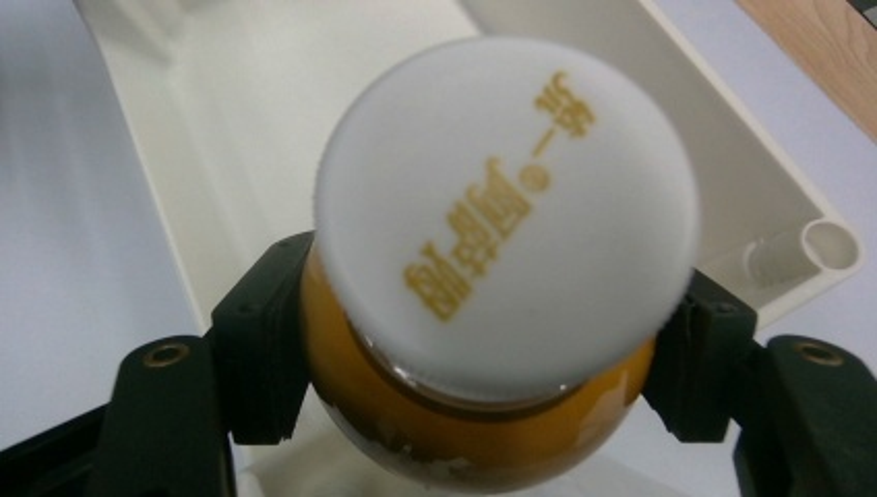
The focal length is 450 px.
From the look of it, the white cap is 2 inches from the camera.
